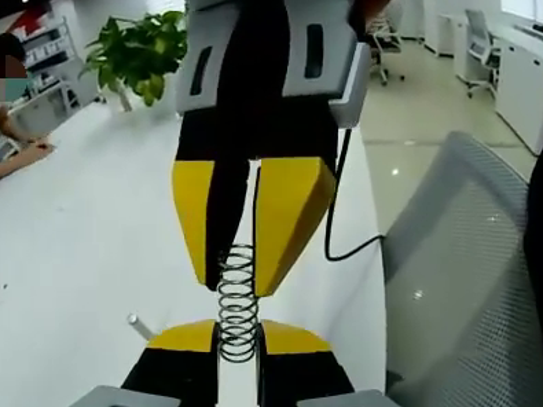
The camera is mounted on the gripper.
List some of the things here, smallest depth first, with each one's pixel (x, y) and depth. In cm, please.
- green potted plant: [136, 57]; 65.9 cm
- white office chair: [382, 36]; 240.8 cm
- white cabinet: [439, 37]; 324.7 cm

